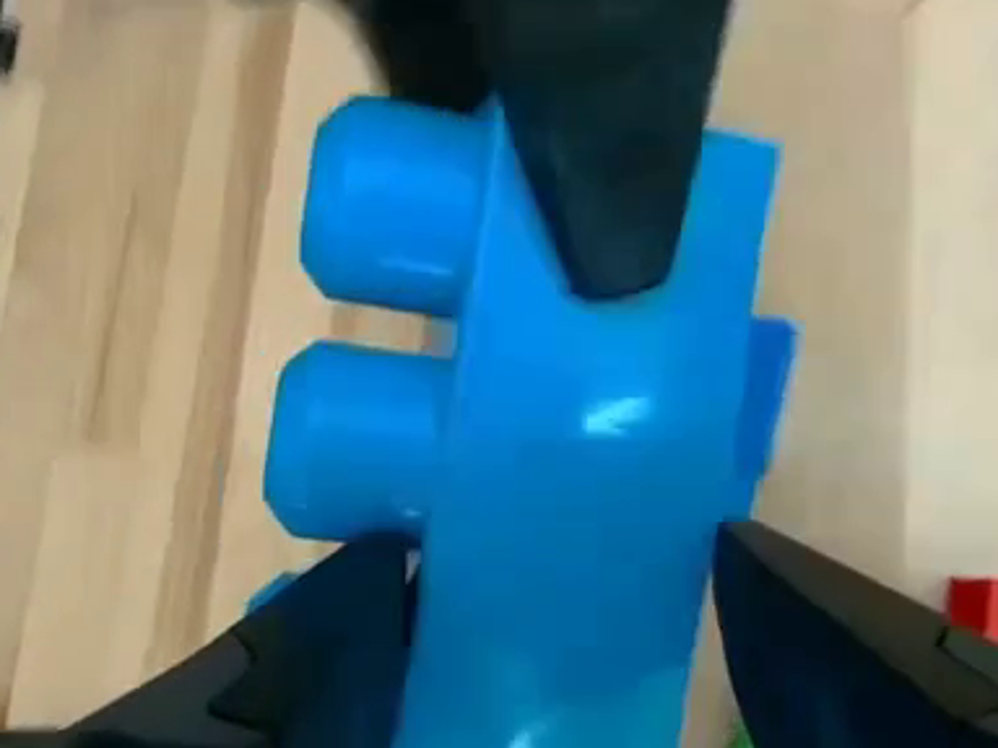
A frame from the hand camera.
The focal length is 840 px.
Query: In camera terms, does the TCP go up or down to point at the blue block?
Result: up
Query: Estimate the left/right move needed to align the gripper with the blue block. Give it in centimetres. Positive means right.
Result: -0.1
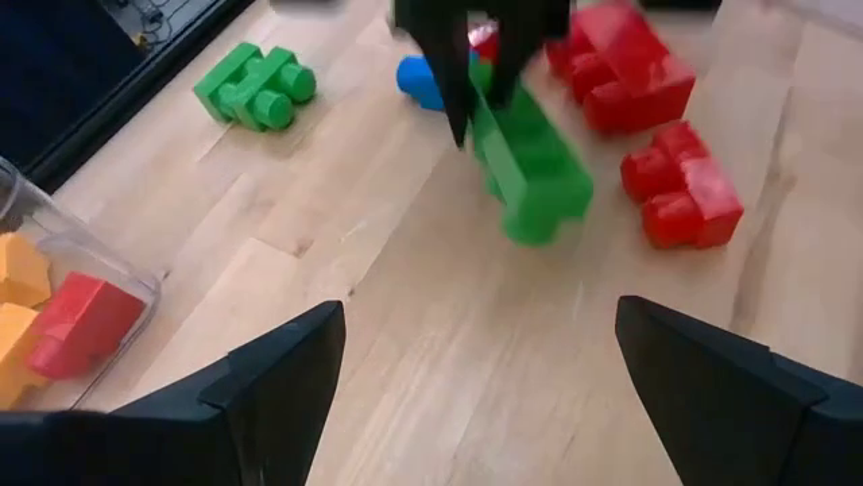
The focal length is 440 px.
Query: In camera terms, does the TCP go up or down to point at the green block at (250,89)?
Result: up
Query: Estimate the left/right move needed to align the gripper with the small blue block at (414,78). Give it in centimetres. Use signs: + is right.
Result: -2.6
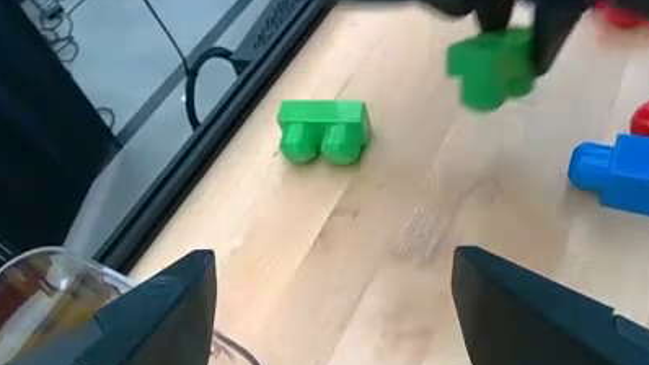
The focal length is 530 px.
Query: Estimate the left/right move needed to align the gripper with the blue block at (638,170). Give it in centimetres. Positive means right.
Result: +18.2
